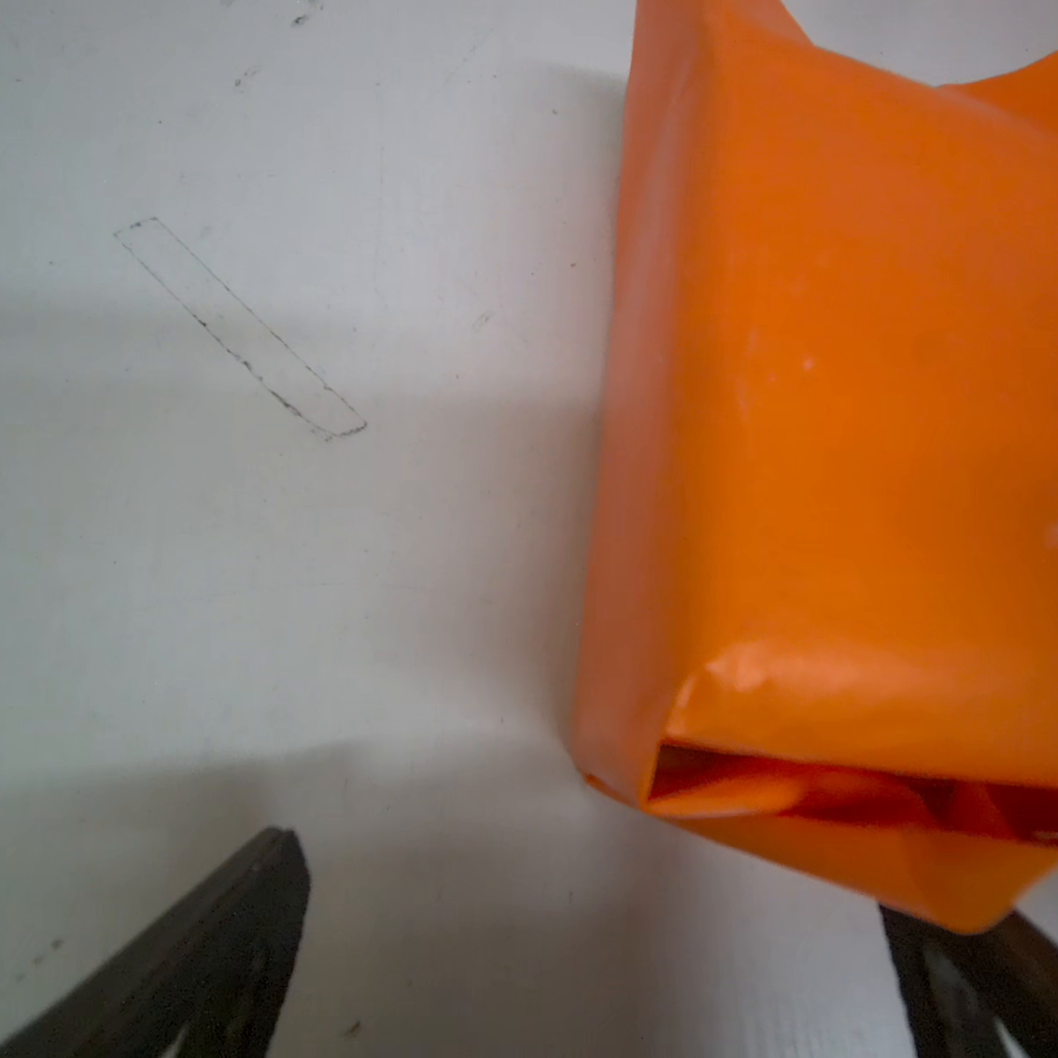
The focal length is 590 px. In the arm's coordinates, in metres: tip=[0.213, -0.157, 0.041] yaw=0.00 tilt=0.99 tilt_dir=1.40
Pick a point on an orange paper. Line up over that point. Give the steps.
Orange paper: at (978, 633)
Spot straight below the gripper: (556, 862)
Offset right in the picture: about 0.040 m
Offset up in the picture: about 0.024 m
Picture right, in the arm's axes = (cos(yaw), sin(yaw)) = (cos(0.00), sin(0.00)) = (1.000, 0.000)
Picture up, in the arm's axes = (-sin(yaw), cos(yaw)) = (0.000, 1.000)
Move = offset right * picture right + offset up * picture up = 0.040 * (1.000, 0.000) + 0.024 * (0.000, 1.000) = (0.040, 0.024) m
New position = tip + move = (0.213, -0.157) + (0.040, 0.024) = (0.253, -0.133) m
Distance to move = sqrt(0.040^2 + 0.024^2) = 0.047 m
Lined up to begin with (within 0.02 m)? 0.047 >= 0.02, so no
